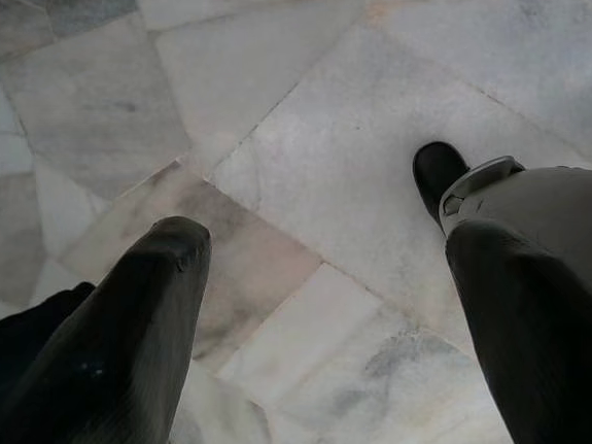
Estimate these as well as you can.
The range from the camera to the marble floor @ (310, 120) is 24.0 inches.
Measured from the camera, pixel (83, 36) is 26.5 inches away.
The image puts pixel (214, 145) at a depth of 25.8 inches.
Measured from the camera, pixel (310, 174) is 24.7 inches away.
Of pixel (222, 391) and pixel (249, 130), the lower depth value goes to pixel (249, 130).
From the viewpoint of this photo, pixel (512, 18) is 20.6 inches away.
